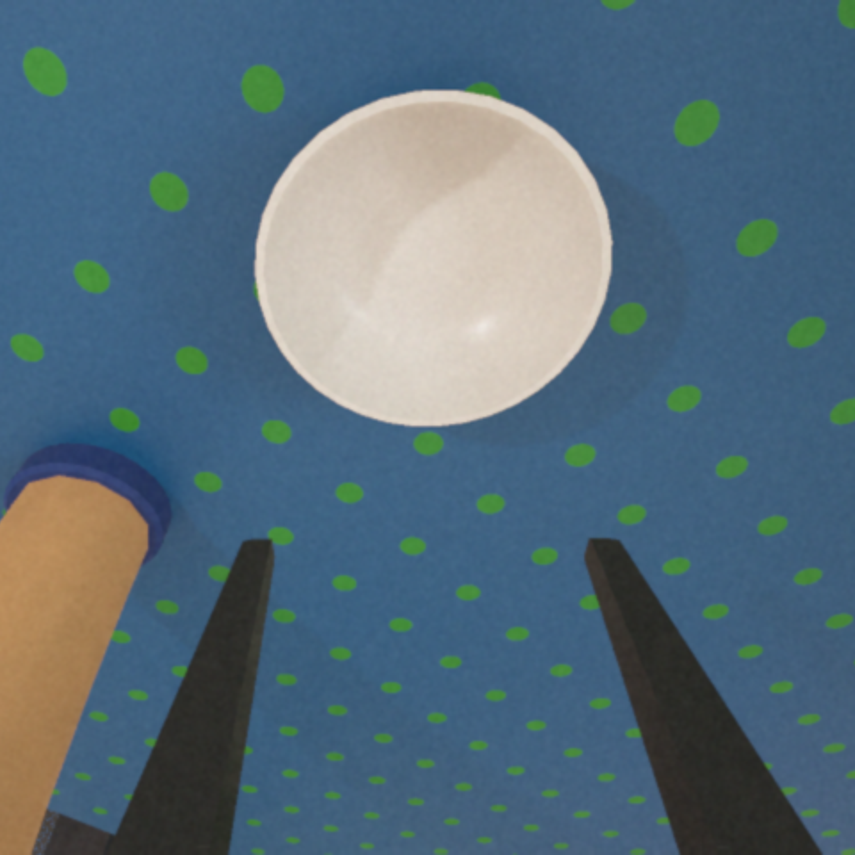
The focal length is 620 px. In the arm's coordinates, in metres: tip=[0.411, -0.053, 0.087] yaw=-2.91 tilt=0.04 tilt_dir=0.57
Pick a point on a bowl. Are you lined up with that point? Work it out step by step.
Bowl: pixel (433, 257)
Going straight down, the gripper lands at: (417, 232)
Gap right in the picture ~ 0.007 m
Gap up in the picture ~ -0.011 m
Picture right, in the arm's axes = (cos(yaw), sin(yaw)) = (cos(-2.91), sin(-2.91)) = (-0.973, -0.230)
Picture up, in the arm's axes = (-sin(yaw), cos(yaw)) = (0.230, -0.973)
Move = gap right * picture right + gap up * picture up = 0.007 * (-0.973, -0.230) + (-0.011) * (0.230, -0.973) = (-0.009, 0.009) m
Target = tip + move = (0.411, -0.053) + (-0.009, 0.009) = (0.402, -0.044) m
Distance to move = sqrt((-0.009)**2 + 0.009**2) = 0.013 m
Lined up (within 0.02 m)? 0.013 < 0.02, so yes
